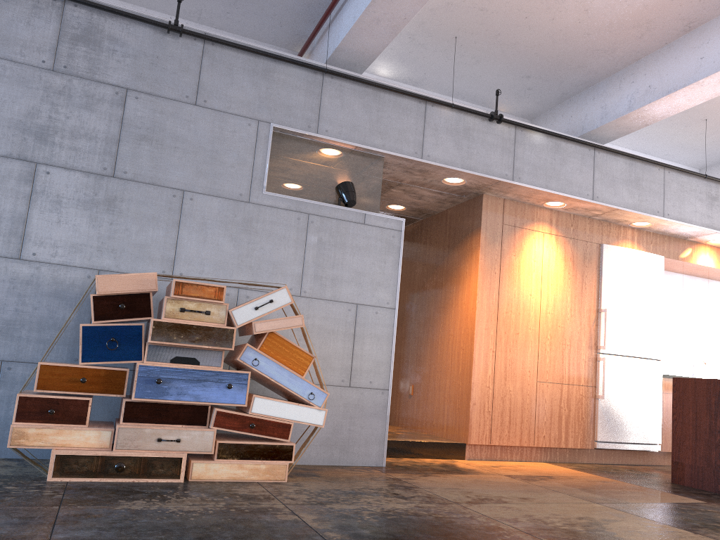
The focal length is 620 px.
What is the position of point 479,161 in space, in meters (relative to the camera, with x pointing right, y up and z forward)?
(0.88, 1.17, 5.94)

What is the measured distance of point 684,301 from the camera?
8.31 metres

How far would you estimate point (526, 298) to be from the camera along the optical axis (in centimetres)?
659

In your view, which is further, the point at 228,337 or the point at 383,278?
the point at 383,278

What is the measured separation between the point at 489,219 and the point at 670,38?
2319 millimetres

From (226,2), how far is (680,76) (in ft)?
13.5

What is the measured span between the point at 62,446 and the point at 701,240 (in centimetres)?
714

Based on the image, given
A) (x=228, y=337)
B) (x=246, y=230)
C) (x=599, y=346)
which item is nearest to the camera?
(x=228, y=337)

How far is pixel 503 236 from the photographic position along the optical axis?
655cm

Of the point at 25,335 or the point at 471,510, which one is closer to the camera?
the point at 471,510

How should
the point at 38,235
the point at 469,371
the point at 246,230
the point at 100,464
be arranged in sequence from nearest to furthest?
the point at 100,464, the point at 38,235, the point at 246,230, the point at 469,371

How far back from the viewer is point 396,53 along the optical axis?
6.28 m

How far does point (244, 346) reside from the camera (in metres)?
4.14

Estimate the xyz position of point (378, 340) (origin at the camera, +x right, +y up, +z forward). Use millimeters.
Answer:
(-67, -487, 5317)

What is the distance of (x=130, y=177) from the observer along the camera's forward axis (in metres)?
4.64

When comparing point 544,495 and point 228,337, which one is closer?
point 228,337

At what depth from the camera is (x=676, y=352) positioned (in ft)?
27.8

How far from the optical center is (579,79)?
649cm

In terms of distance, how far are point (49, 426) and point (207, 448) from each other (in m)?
0.91

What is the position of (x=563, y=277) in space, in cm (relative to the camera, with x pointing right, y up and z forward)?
(194, 7, 682)

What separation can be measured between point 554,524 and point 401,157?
3.38 metres

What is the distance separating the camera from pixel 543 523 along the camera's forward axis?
3.49 metres

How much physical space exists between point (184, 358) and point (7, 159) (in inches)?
75.8
